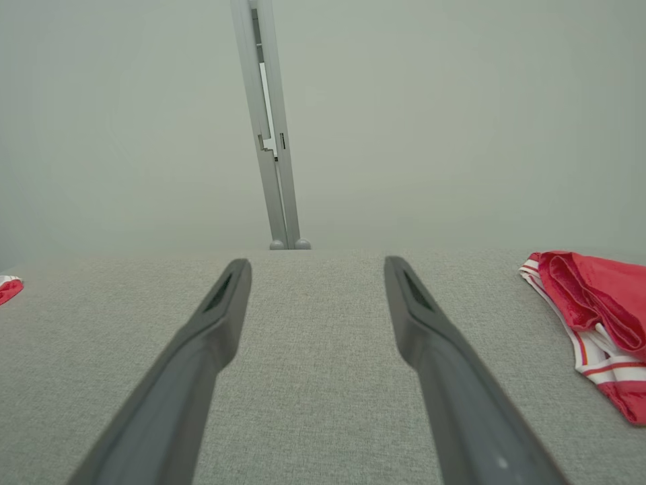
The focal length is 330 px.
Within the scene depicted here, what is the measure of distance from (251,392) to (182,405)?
223 millimetres

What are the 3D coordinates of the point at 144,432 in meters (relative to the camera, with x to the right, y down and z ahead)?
(-0.031, 0.033, 0.055)

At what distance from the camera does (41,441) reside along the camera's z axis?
0.780 ft

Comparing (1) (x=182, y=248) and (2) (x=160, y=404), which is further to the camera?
(1) (x=182, y=248)

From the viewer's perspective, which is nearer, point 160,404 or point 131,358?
point 160,404

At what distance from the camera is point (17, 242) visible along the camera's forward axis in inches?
38.14

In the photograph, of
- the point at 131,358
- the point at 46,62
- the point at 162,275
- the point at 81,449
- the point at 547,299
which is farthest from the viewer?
the point at 46,62

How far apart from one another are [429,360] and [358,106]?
697mm

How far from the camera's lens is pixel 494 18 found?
60.5 centimetres

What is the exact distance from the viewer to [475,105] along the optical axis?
672 millimetres

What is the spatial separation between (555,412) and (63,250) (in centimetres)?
119.2

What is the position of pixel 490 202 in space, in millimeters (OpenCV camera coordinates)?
(369, -88, 753)

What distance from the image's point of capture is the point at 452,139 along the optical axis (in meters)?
0.705

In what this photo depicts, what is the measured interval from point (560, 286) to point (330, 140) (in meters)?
0.529

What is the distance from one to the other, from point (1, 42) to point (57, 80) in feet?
0.533

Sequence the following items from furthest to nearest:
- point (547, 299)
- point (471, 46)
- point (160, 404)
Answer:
point (471, 46) → point (547, 299) → point (160, 404)

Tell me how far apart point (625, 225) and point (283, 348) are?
0.830 meters

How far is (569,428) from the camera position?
0.224 meters

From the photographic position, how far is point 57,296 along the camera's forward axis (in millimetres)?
434

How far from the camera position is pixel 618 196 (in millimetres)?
714

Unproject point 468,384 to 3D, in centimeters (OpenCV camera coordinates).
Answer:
(2.9, 2.8, 6.7)

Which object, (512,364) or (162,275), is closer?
(512,364)

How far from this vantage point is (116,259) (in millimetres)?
542
